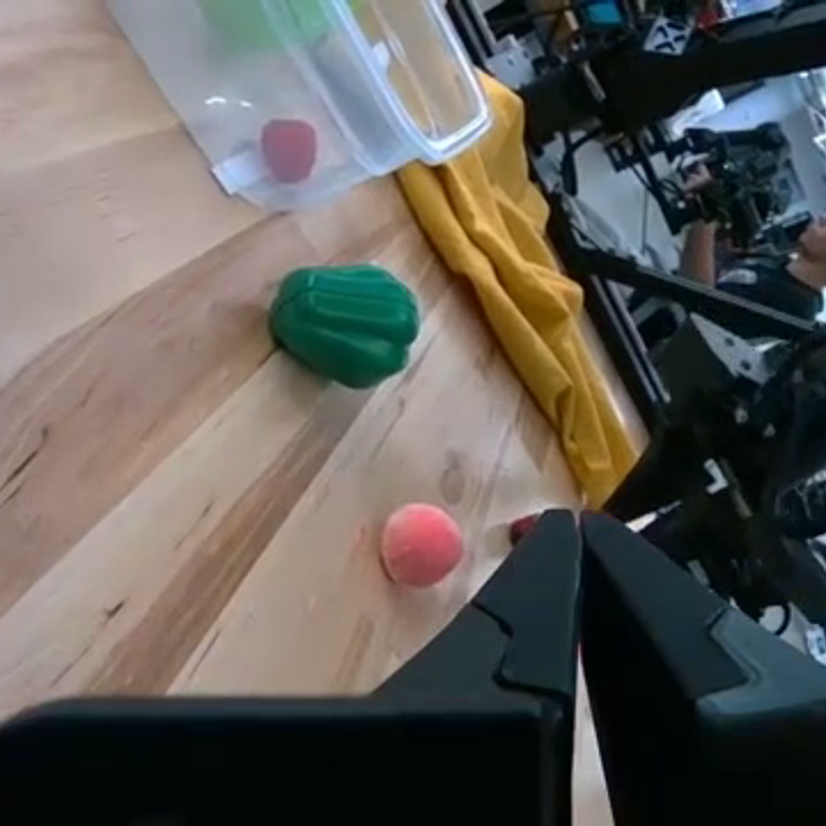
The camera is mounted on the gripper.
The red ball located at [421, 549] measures 1.3 inches across.
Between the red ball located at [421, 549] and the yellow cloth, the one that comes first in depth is the red ball.
